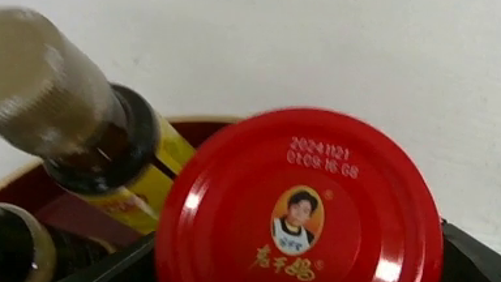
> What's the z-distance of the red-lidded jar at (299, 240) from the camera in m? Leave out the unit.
0.114
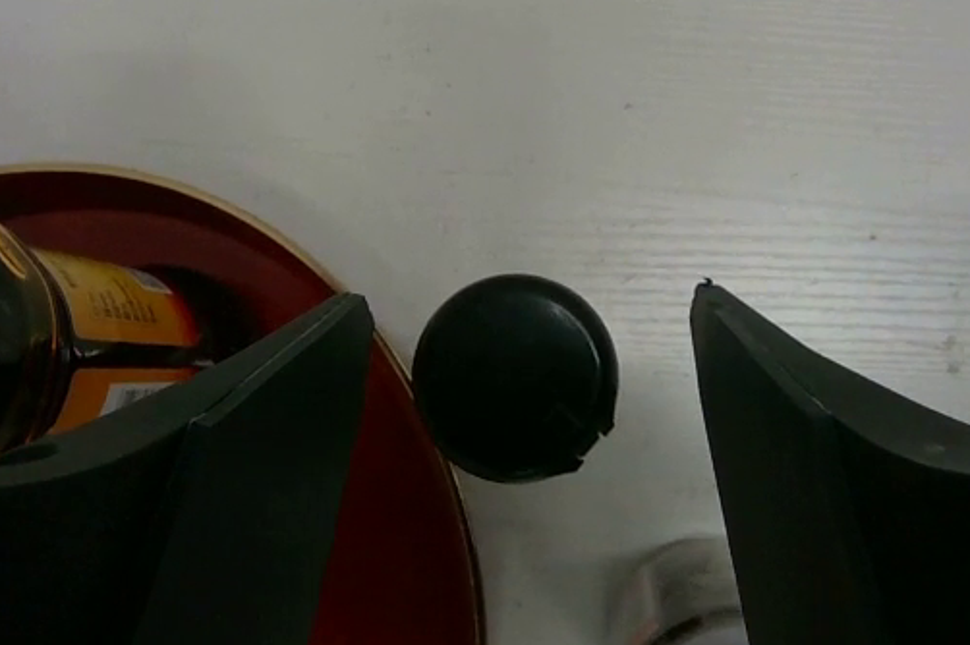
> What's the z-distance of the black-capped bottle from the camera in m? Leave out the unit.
0.147
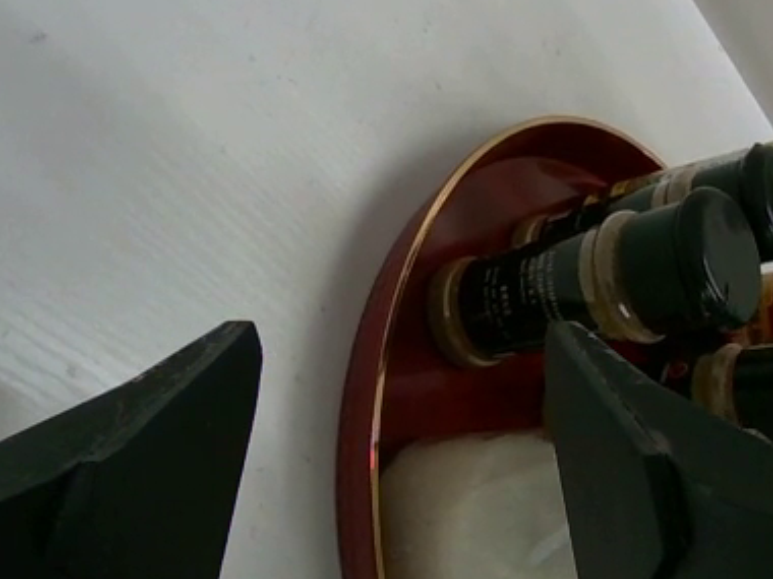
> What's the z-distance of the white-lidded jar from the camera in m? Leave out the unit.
0.216
